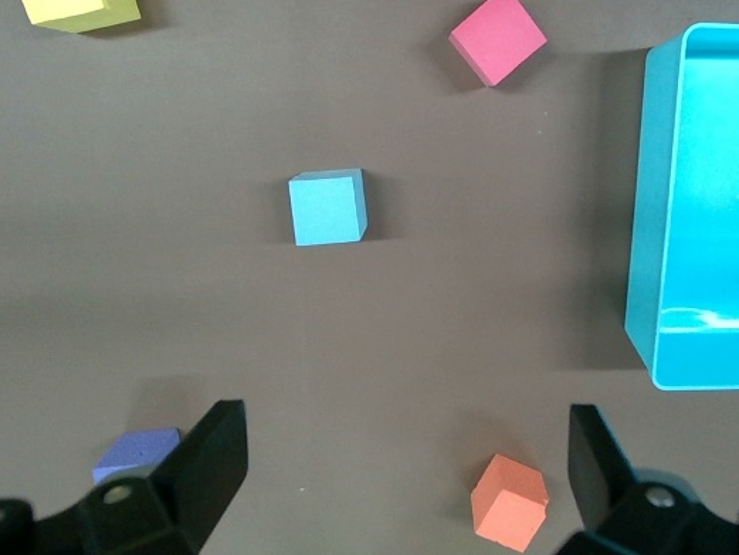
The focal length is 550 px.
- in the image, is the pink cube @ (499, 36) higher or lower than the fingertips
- In the image, the pink cube @ (499, 36) appears higher than the fingertips.
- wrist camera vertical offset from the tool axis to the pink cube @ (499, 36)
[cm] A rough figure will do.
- Go 18 centimeters up.
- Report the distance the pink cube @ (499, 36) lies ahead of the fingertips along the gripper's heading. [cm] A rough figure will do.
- 33 centimeters in the pointing direction.
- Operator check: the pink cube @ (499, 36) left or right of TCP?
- Looks like right.
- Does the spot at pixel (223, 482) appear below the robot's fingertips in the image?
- Yes.
